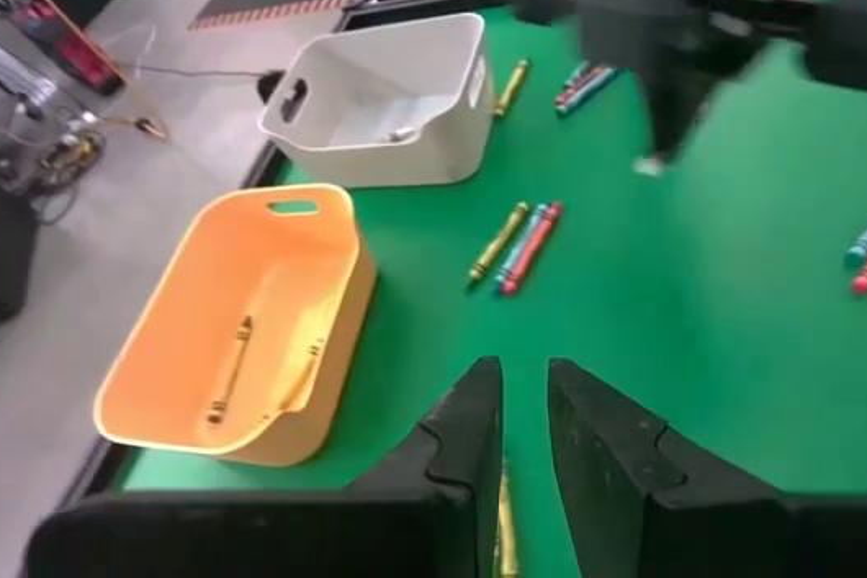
[request] If something were placed exactly halfway between the yellow crayon at (517, 215) and the red-orange crayon at (862, 282), would it appear to the left of the yellow crayon at (517, 215)?
a: yes
b: no
[reply] b
[request] For a viewer looking at a mirror reflection of this photo, which item sits on the right-hand side, the yellow crayon at (517, 215) or the red-orange crayon at (862, 282)?
a: the red-orange crayon
b: the yellow crayon
[reply] b
